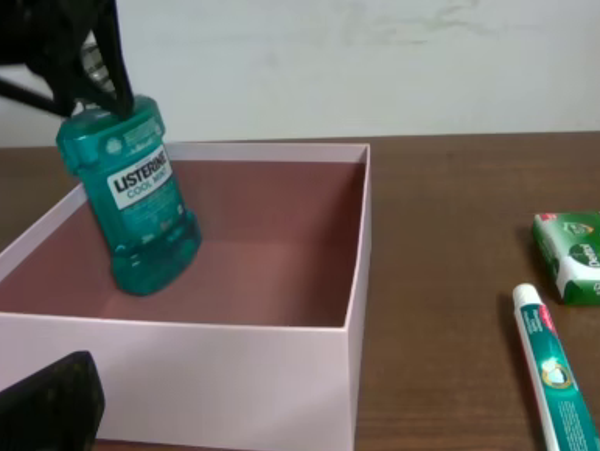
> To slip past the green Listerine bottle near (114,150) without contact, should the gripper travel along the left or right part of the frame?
Right
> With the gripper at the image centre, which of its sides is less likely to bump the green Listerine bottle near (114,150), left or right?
Right
